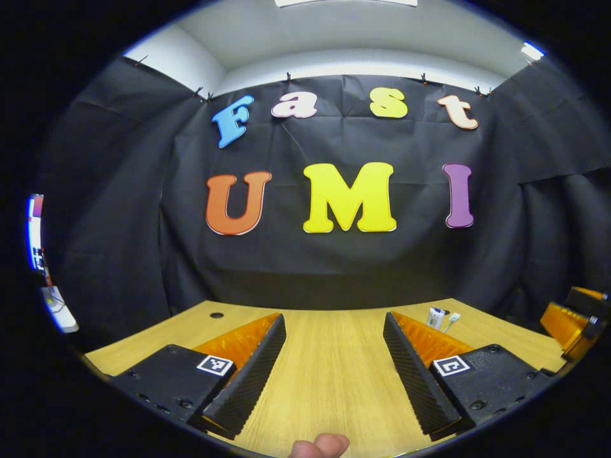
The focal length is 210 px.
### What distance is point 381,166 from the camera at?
65.6 centimetres

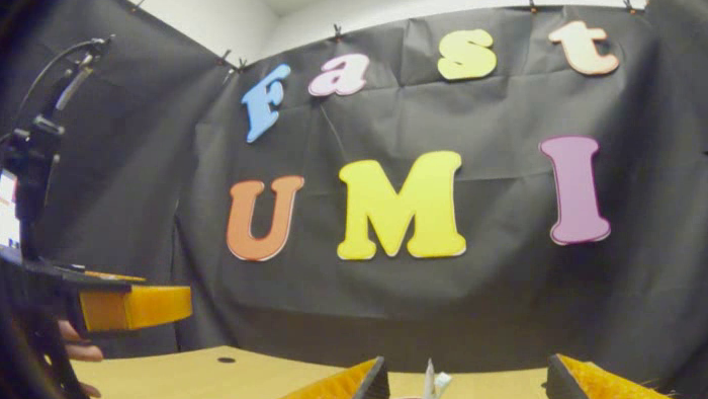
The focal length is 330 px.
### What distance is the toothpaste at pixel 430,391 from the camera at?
31.1 centimetres

